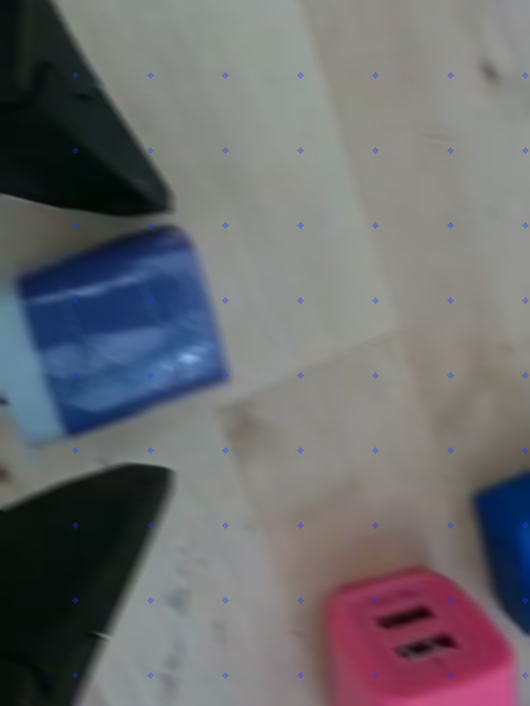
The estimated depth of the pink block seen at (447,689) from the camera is 5 in.
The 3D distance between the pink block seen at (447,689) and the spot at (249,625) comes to 2 in.
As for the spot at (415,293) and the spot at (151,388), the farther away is the spot at (415,293).
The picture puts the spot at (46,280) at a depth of 4 in.
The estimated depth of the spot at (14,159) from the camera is 3 in.
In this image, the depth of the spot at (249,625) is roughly 5 in.
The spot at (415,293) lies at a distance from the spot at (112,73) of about 3 in.
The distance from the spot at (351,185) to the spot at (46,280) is 3 in.
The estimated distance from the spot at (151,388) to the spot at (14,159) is 2 in.
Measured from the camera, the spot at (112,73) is 4 in away.
